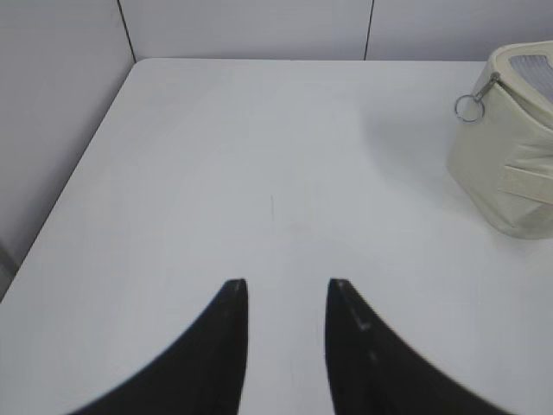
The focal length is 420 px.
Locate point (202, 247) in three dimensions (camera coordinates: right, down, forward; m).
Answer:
(-0.080, 0.059, 0.460)

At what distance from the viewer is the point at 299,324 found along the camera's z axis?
39.8 centimetres

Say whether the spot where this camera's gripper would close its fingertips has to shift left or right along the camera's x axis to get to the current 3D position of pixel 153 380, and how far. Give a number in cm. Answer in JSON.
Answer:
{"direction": "left", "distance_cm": 2.3}

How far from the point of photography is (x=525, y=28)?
730mm

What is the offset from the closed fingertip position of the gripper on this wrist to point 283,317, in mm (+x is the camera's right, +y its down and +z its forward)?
(4, 82, 283)

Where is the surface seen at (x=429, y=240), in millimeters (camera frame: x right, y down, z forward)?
(164, 51, 458)

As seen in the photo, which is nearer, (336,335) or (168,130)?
(336,335)

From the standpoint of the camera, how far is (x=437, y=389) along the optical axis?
0.069m

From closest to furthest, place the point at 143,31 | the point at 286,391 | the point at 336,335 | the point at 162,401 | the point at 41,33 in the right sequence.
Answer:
the point at 162,401, the point at 336,335, the point at 286,391, the point at 41,33, the point at 143,31

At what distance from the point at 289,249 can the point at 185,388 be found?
390mm

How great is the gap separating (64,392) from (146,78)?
1.583 ft

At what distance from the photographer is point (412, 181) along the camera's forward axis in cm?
51.7

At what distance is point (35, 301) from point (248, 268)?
0.210m

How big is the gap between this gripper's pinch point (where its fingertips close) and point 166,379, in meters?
0.053

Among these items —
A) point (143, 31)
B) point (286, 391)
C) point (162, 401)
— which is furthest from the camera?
point (143, 31)

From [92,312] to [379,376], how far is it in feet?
1.310

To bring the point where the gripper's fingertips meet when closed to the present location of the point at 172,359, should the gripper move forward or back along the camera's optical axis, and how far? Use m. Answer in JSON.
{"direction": "back", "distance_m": 0.042}

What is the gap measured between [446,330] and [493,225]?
142mm

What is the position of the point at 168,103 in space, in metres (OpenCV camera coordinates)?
(-0.163, -0.135, 0.639)

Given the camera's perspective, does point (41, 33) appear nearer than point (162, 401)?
No

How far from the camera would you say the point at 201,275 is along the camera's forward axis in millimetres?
437

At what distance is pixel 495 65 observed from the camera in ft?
1.421

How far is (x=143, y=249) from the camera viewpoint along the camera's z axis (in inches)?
18.12

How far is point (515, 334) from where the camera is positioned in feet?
1.277

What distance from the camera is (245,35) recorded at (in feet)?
2.373

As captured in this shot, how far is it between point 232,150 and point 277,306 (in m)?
0.234

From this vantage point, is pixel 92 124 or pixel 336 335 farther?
pixel 92 124
